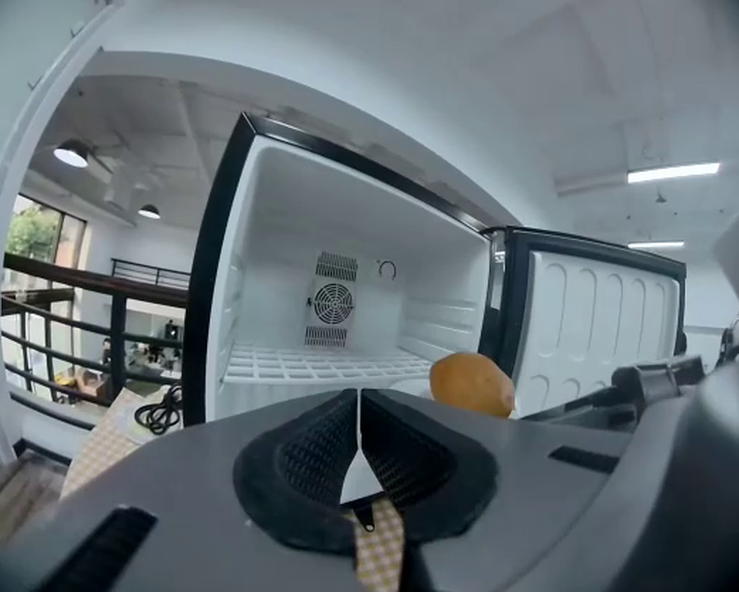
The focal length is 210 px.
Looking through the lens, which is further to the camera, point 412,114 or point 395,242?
point 412,114

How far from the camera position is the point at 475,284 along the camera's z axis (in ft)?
1.166

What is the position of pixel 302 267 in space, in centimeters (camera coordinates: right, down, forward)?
(-12.5, -5.3, 38.9)

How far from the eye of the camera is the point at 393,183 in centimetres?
22.9

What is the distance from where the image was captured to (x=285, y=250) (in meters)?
0.367

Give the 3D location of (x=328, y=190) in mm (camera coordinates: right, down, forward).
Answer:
(-48, -125, 234)

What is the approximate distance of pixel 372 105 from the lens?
1040 mm

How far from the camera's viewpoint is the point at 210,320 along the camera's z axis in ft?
0.488

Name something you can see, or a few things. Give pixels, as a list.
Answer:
- ceiling strip light [675,172]
- window [33,232]

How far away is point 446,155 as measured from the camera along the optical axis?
1.360 metres

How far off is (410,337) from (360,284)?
16.1cm

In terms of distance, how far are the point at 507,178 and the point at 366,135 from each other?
5.072 ft

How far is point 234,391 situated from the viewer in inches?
7.75

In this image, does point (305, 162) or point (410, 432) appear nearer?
point (410, 432)

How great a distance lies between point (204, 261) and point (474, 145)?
84.92 inches

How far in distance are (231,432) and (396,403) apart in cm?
6.9

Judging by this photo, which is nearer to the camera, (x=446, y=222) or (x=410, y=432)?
(x=410, y=432)

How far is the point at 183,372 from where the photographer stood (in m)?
0.138
